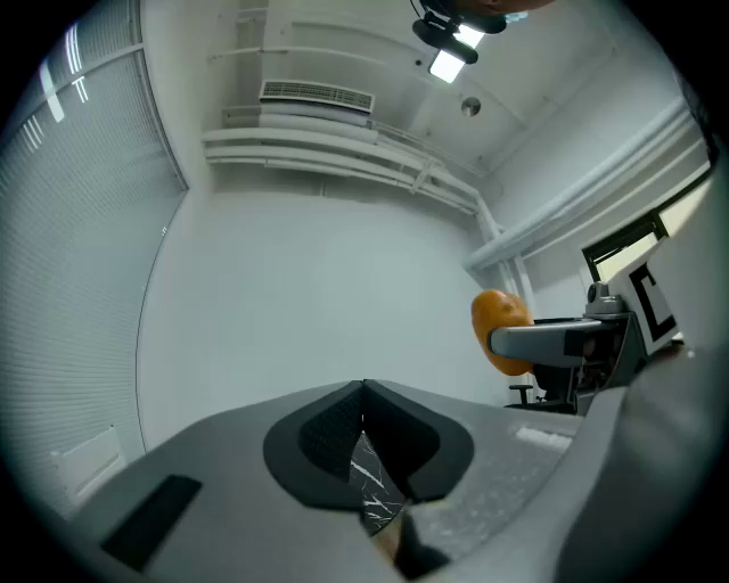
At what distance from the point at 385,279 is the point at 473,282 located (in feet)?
3.81

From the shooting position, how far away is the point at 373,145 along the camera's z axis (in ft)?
3.96

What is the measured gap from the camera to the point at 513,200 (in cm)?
143.9

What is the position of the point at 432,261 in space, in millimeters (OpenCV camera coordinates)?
(712, -319, 1701)

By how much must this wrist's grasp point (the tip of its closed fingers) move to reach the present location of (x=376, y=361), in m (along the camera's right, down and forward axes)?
(0.084, 0.454, 1.086)

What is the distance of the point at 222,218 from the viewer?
3.824 feet

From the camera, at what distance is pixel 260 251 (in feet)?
3.91

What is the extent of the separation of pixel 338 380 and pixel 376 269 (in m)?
0.92

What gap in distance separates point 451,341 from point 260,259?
5.781 feet

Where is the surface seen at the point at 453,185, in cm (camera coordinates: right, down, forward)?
(96.4, -114.7, 154.3)

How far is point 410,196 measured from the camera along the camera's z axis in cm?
198.1

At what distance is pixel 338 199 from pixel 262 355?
1.53m

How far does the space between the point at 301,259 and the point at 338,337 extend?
0.66 metres

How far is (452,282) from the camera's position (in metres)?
1.70

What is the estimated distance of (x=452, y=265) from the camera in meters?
1.78

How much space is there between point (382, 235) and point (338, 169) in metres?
0.74

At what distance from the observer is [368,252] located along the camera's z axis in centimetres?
148.8

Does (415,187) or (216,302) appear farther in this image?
(415,187)

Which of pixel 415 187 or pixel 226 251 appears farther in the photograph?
pixel 415 187

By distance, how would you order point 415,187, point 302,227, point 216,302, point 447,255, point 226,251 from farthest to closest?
point 447,255, point 415,187, point 302,227, point 226,251, point 216,302

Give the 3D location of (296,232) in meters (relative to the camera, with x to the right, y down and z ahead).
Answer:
(-0.558, -0.493, 1.337)

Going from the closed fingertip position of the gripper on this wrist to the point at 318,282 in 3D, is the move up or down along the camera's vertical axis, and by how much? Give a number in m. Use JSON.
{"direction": "up", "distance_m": 0.120}

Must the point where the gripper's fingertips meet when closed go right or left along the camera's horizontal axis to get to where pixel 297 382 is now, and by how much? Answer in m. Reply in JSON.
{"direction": "left", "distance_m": 0.433}

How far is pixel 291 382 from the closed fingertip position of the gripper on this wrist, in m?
1.13

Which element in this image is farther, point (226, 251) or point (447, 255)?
point (447, 255)

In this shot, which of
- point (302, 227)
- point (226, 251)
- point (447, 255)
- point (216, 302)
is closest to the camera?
point (216, 302)

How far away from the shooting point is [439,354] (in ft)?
4.49
